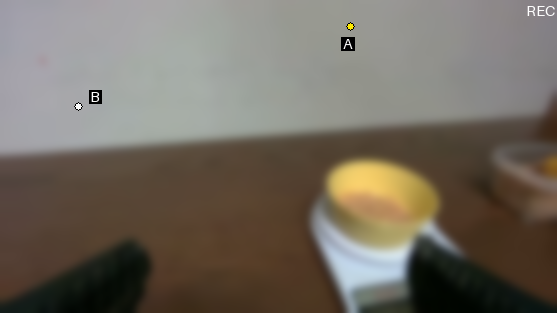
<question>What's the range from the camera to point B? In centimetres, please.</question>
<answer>50.9</answer>
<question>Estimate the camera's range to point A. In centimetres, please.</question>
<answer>57.8</answer>
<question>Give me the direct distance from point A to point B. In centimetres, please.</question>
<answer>54.5</answer>
